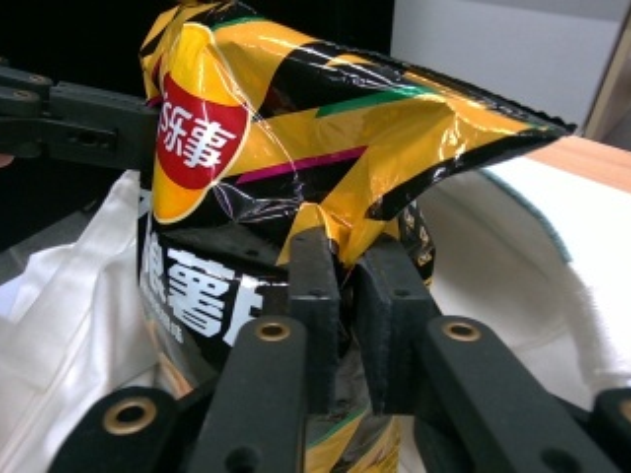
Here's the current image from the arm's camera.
<question>Which object has the greater depth, the foil @ (x=320, y=156) or the point at (x=284, y=406)?</question>
<answer>The farther one is the foil @ (x=320, y=156).</answer>
<question>What's the depth to the point at (x=324, y=30)? Report lengths in millimeters.</question>
<answer>Roughly 1362 millimeters.</answer>
<question>3000 millimeters: is the point at (x=566, y=32) farther than that from the camera? (yes/no)</question>
<answer>no</answer>
<question>Can you tell how much farther the camera is from the point at (x=501, y=229) than from the point at (x=363, y=71)? Report lengths in millimeters.</question>
<answer>62 millimeters.</answer>
<question>Estimate the true distance between the foil @ (x=320, y=156) and the point at (x=501, y=229). Report lengths in millimeters.</question>
<answer>Roughly 88 millimeters.</answer>
<question>Less than 40 millimeters from the camera: is that where the point at (x=350, y=135) is? (yes/no)</question>
<answer>no</answer>
